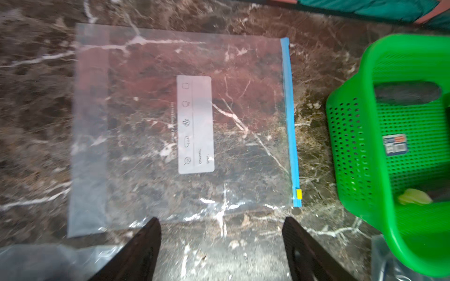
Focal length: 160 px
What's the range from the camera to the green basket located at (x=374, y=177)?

Around 7 in.

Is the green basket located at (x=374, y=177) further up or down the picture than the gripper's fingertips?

Up.

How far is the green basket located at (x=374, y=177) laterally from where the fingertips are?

7 in right.

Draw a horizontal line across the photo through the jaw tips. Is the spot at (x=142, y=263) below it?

Yes.

